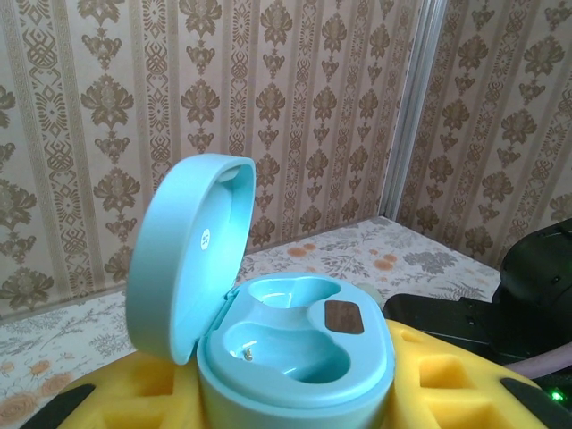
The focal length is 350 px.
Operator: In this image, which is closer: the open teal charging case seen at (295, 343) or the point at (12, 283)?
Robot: open teal charging case seen at (295, 343)
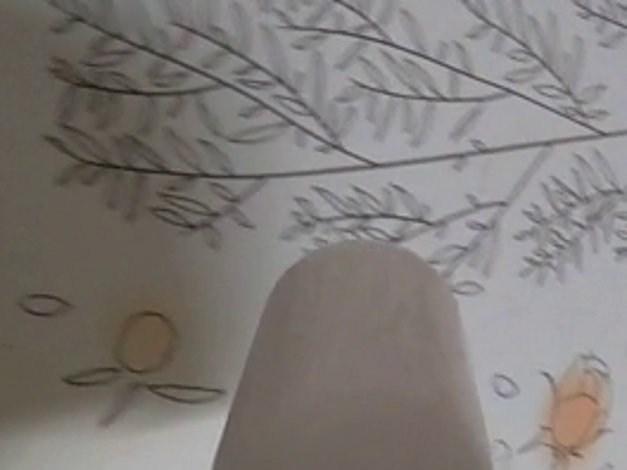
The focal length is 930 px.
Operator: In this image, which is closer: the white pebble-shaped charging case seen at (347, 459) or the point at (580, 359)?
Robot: white pebble-shaped charging case seen at (347, 459)
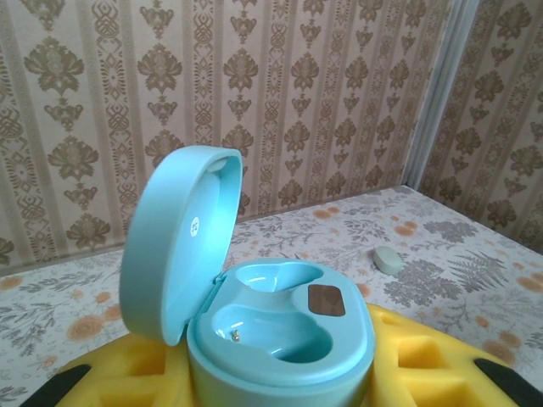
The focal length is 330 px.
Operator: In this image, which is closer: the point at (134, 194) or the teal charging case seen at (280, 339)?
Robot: teal charging case seen at (280, 339)
